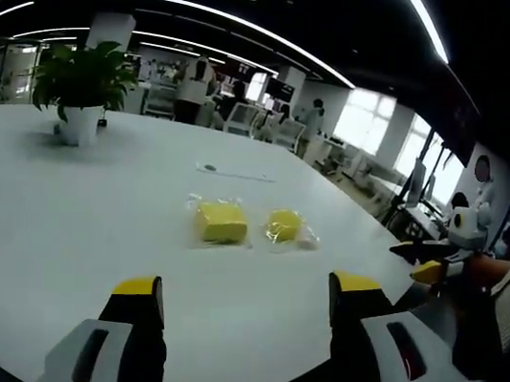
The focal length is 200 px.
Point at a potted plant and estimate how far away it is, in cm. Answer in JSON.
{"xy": [93, 90], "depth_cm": 39.9}
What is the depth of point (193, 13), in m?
3.562
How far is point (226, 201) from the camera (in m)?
0.512
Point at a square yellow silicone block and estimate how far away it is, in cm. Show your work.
Position in the image: (220, 222)
Edges: (195, 222), (246, 222)
Apparent span = 246 - 195 = 51 px
True span: about 9.8 cm
Depth = focal length * true span / apparent span = 200 * 9.8 / 51 = 38.4 cm
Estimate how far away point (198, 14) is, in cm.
361.2
